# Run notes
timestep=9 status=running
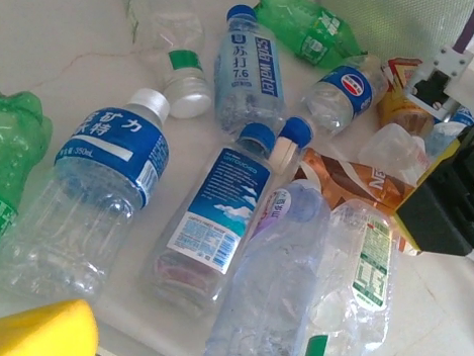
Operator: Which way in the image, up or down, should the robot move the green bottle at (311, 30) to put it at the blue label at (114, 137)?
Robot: down
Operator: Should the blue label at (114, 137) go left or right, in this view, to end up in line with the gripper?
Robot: right
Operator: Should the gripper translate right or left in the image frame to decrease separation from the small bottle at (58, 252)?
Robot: left
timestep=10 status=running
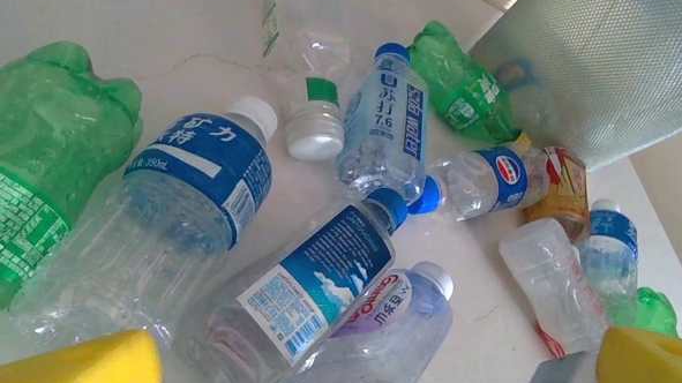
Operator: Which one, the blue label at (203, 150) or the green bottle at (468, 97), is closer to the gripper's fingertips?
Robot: blue label
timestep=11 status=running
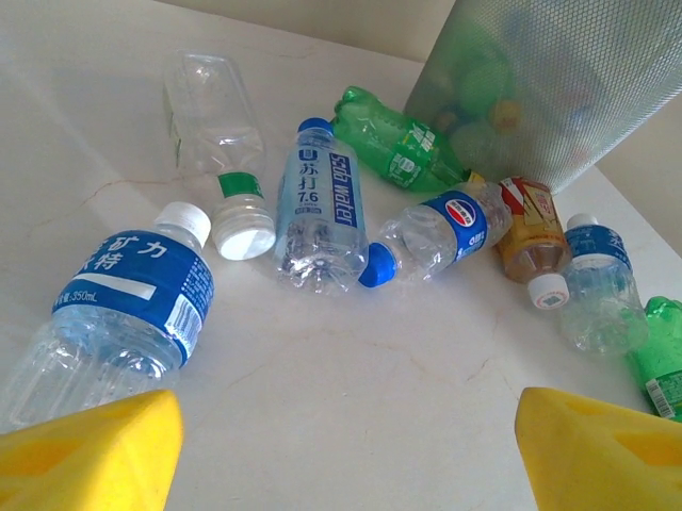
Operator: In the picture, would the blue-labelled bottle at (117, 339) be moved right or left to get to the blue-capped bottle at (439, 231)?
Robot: right
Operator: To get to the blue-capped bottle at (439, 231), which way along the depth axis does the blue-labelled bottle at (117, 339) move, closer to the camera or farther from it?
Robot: farther
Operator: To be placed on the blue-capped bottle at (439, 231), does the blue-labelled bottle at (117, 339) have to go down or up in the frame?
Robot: up
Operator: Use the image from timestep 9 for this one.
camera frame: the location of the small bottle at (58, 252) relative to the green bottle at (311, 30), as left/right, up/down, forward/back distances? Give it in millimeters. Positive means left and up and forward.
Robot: +150, -201, -234
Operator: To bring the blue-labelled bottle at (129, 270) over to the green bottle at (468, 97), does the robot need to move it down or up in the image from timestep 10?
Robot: up
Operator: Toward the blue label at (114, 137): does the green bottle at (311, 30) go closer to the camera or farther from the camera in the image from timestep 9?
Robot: closer
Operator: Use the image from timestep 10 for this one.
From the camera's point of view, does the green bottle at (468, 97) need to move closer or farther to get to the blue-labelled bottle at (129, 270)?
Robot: closer
